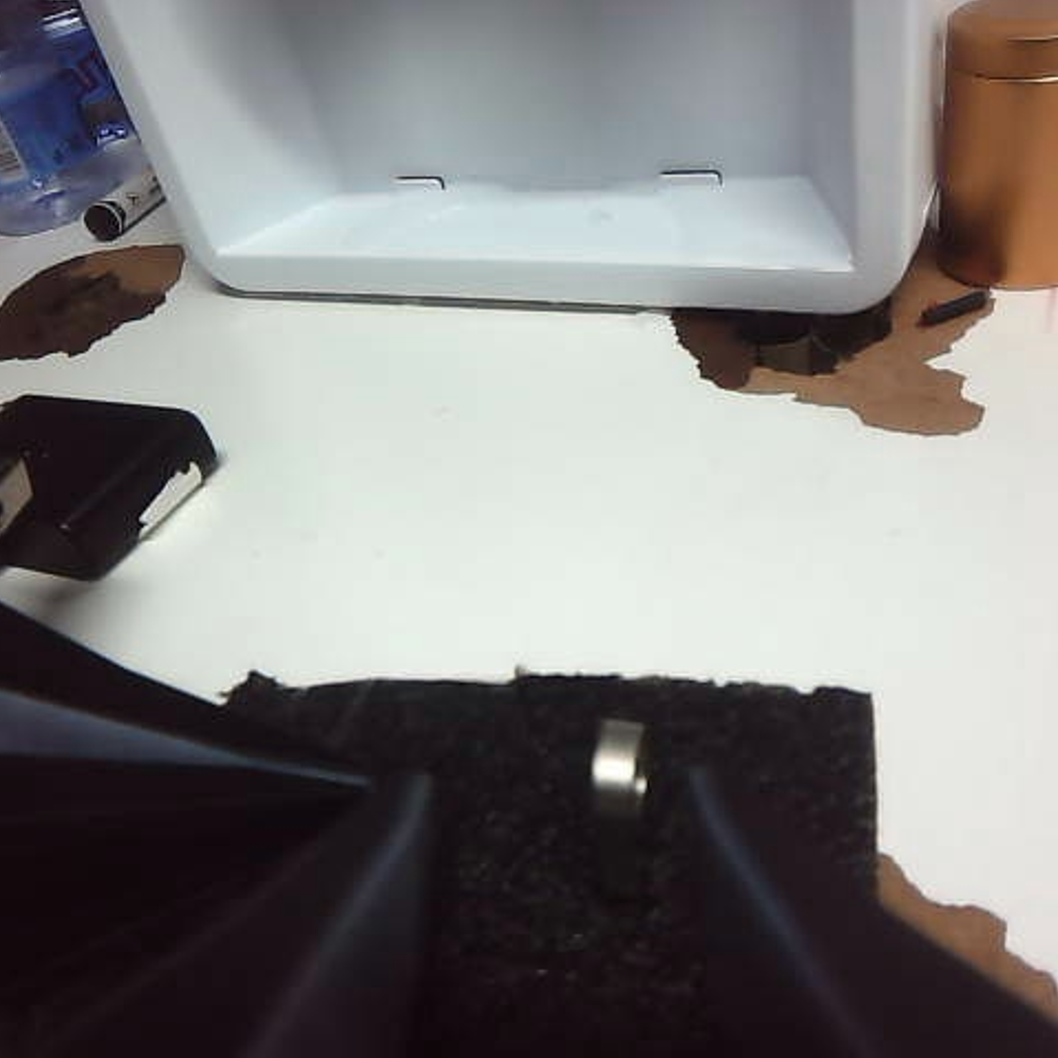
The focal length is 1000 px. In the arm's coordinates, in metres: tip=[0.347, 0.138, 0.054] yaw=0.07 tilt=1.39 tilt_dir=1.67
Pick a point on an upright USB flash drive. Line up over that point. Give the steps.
Upright USB flash drive: at (619, 767)
Spot straight below the gripper: (502, 1030)
Offset right in the picture ≈ 0.016 m
Offset up in the picture ≈ 0.022 m
Picture right, in the arm's axes = (cos(yaw), sin(yaw)) = (cos(0.07), sin(0.07)) = (0.998, 0.070)
Picture up, in the arm's axes = (-sin(yaw), cos(yaw)) = (-0.070, 0.998)
Move = offset right · picture right + offset up · picture up = 0.016 · (0.998, 0.070) + 0.022 · (-0.070, 0.998) = (0.014, 0.023) m
Goal = tip + move = (0.347, 0.138) + (0.014, 0.023) = (0.361, 0.161) m
Length of the move = √(0.014² + 0.023²) = 0.027 m
Already lined up (within 0.02 m)? 0.027 ≥ 0.02, so no
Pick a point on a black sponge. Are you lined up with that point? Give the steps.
Black sponge: at (553, 860)
Spot straight below the gripper: (502, 1030)
Offset right in the picture ≈ 0.005 m
Offset up in the picture ≈ 0.021 m
Picture right, in the arm's axes = (cos(yaw), sin(yaw)) = (cos(0.07), sin(0.07)) = (0.998, 0.070)
Picture up, in the arm's axes = (-sin(yaw), cos(yaw)) = (-0.070, 0.998)
Move = offset right · picture right + offset up · picture up = 0.005 · (0.998, 0.070) + 0.021 · (-0.070, 0.998) = (0.004, 0.021) m
Goal = tip + move = (0.347, 0.138) + (0.004, 0.021) = (0.351, 0.159) m
Length of the move = √(0.004² + 0.021²) = 0.021 m
Lined up (within 0.02 m)? 0.021 ≥ 0.02, so no
